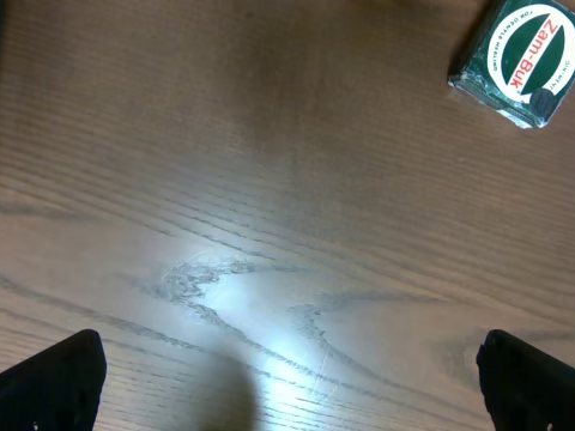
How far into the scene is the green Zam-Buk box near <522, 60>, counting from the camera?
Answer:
Around 22.5 centimetres
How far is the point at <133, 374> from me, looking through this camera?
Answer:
Around 26.5 centimetres
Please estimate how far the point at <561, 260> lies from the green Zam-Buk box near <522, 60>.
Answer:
Around 14.8 centimetres
